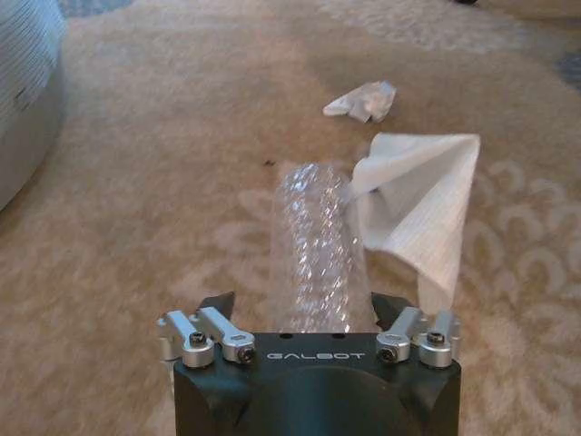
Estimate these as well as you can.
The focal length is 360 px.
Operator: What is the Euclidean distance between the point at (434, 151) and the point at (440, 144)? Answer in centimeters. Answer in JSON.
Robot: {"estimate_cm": 0.7}
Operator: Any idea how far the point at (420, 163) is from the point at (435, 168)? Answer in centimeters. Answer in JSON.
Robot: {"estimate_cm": 1.2}
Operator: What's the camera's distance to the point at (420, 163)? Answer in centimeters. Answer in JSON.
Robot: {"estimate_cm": 29.5}
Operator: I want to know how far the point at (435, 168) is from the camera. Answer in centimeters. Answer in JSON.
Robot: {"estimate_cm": 29.3}
